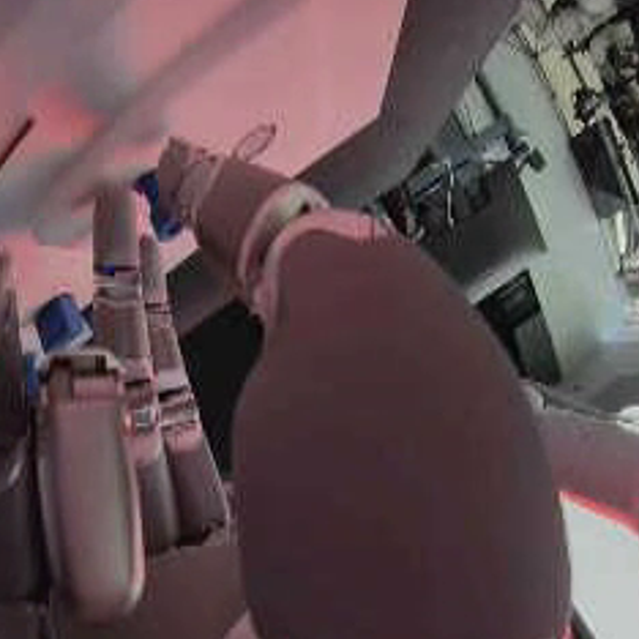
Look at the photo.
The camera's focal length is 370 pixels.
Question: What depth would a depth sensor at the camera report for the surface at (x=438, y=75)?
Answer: about 25 centimetres

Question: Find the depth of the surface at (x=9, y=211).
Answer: about 8 centimetres

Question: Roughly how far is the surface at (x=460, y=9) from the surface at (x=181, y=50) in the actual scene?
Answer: about 17 centimetres

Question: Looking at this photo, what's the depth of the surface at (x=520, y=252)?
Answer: about 136 centimetres

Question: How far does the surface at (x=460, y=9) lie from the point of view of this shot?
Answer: about 17 centimetres

